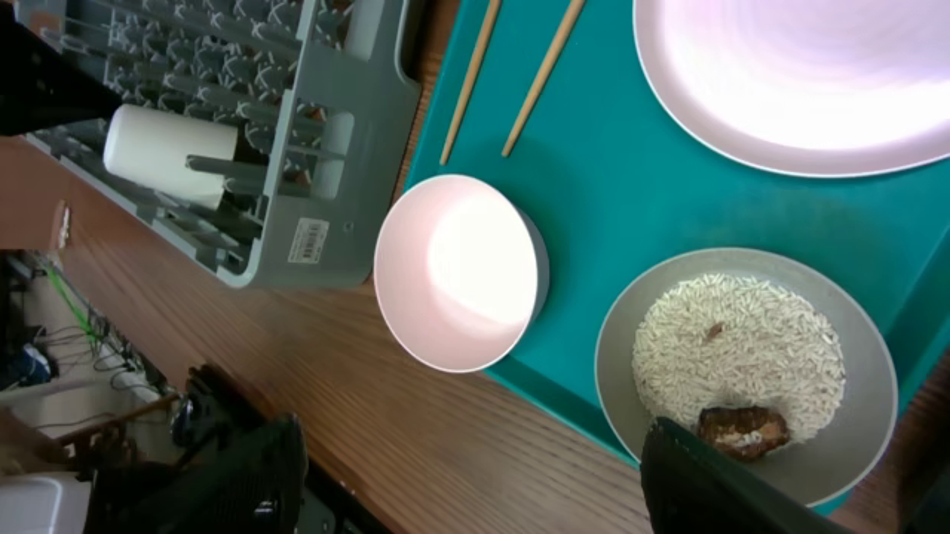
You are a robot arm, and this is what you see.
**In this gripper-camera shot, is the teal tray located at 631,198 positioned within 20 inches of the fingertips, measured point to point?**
Yes.

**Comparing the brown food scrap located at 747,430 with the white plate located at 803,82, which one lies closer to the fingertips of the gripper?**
The brown food scrap.

